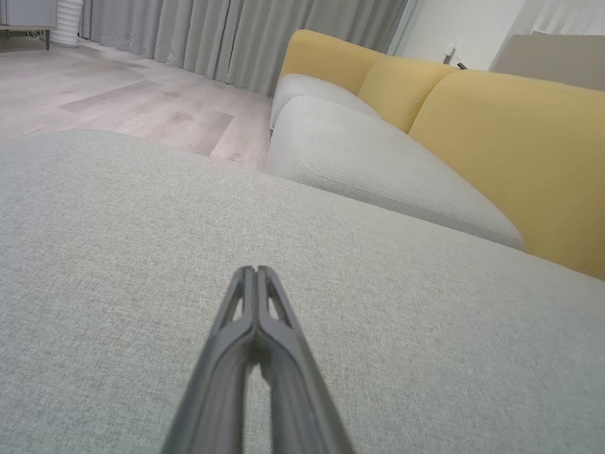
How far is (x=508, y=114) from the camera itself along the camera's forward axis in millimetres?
1088

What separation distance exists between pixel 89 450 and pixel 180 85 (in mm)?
2886

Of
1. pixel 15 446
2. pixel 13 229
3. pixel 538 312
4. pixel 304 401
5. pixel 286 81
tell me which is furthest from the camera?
pixel 286 81

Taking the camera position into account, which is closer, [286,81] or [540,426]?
[540,426]

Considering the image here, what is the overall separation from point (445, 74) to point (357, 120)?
0.666 m

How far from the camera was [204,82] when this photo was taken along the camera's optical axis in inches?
121.69

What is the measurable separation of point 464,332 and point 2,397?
0.302m

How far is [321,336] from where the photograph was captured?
0.221m

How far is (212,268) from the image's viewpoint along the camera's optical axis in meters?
0.238

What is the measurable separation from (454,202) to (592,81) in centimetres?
89.3

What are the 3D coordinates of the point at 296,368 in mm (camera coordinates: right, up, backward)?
(-1, -29, -67)

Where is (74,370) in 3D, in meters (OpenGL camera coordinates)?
(-0.111, -0.070, -0.146)

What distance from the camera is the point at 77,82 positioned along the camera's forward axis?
1819 mm

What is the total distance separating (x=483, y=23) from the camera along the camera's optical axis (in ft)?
6.434

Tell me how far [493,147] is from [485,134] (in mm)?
80

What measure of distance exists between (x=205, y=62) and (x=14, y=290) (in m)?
3.688

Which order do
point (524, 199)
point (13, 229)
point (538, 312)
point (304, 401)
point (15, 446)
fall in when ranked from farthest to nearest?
1. point (524, 199)
2. point (538, 312)
3. point (13, 229)
4. point (15, 446)
5. point (304, 401)

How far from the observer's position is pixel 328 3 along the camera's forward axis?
3220mm

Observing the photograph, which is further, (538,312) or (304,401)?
(538,312)

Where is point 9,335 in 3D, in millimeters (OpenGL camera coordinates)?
(-149, -55, -147)

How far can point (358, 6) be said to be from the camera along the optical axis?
3251 mm

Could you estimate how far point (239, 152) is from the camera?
1696 millimetres

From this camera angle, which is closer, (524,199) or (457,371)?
(457,371)
